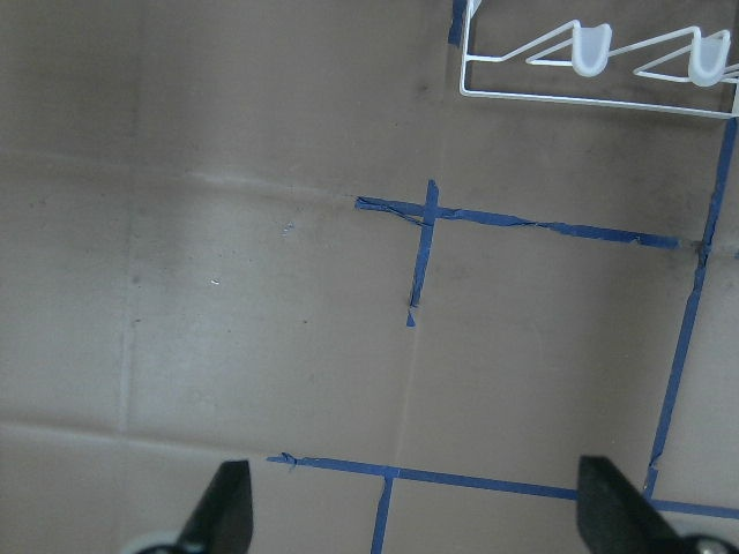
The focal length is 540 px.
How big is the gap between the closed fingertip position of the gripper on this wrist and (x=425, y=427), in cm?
34.1

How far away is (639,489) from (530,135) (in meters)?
0.341

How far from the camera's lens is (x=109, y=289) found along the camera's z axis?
0.470 m

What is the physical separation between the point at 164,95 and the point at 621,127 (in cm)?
38.0

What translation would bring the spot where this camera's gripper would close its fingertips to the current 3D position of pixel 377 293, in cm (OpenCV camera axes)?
(-0.7, -4.3, 31.0)

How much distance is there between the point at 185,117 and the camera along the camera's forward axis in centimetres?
44.6

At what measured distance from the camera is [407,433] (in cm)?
49.1

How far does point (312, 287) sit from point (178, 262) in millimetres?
118

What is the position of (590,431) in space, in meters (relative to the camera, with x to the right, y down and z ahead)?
(0.199, 0.141, 0.489)

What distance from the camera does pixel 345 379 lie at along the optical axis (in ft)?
1.584

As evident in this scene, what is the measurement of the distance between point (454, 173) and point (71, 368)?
382 millimetres

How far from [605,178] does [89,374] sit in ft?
1.587

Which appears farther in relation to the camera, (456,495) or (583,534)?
(456,495)

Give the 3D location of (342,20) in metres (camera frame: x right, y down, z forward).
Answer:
(-0.024, -0.207, 0.433)

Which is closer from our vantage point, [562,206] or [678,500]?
[562,206]

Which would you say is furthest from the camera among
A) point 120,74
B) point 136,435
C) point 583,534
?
point 136,435

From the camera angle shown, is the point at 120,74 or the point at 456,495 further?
the point at 456,495

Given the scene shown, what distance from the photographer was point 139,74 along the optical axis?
1.445 ft

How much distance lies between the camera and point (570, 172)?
45.2cm

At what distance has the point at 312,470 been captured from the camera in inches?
19.59

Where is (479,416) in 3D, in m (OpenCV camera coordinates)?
(0.098, 0.126, 0.487)

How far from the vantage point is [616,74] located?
438 mm

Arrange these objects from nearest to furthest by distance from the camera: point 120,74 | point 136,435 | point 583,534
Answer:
point 583,534 → point 120,74 → point 136,435

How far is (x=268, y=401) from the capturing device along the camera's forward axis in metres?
0.487

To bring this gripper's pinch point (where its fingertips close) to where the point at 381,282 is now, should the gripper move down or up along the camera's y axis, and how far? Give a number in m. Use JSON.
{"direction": "up", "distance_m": 0.053}

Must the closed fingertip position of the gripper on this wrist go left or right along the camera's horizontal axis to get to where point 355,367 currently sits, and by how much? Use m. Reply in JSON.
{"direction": "left", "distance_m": 0.027}

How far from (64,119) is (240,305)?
0.213 m
